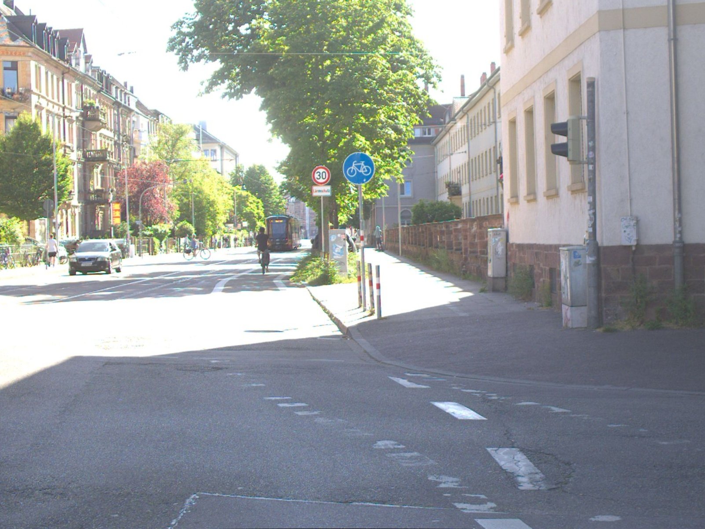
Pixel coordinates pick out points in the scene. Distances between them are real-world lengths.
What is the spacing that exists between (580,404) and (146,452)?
478cm

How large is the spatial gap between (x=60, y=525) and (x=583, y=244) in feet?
51.1

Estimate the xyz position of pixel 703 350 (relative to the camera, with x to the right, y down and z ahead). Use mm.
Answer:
(4031, 983, 17379)

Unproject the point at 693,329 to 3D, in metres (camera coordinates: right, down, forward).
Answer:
(4.31, 0.82, 19.14)

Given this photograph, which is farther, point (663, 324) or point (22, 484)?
point (663, 324)

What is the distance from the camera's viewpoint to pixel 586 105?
22275 mm

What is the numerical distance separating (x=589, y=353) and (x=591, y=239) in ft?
13.5

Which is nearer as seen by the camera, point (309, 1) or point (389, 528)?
point (389, 528)

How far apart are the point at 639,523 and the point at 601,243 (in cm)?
1212

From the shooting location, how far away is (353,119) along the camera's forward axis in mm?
47336

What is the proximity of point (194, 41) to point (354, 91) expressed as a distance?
770 cm

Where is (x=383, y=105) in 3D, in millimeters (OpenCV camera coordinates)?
(1012, -5128, 49004)

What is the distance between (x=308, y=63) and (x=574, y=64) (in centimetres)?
2676

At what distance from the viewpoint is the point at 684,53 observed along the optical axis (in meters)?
19.2

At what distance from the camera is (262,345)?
69.8 ft

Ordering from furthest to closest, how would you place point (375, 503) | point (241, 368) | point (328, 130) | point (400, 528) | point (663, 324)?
point (328, 130) → point (663, 324) → point (241, 368) → point (375, 503) → point (400, 528)

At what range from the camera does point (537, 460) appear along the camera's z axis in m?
10.3

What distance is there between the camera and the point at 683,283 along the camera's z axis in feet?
63.5

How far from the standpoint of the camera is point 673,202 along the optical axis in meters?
19.4

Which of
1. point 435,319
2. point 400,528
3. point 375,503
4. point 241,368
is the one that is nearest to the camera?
point 400,528

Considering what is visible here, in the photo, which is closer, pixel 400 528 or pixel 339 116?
pixel 400 528

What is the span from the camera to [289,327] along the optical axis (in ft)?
84.3

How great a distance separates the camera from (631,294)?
19.6m
